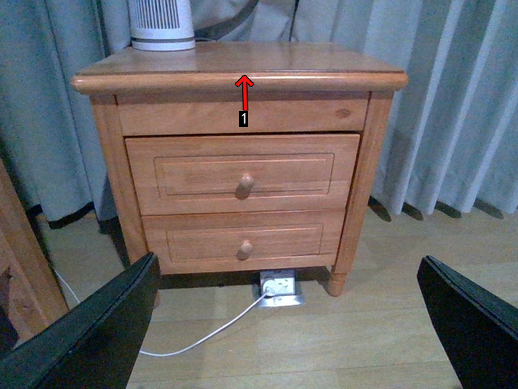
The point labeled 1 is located 379 mm from the end effector's fingertips.
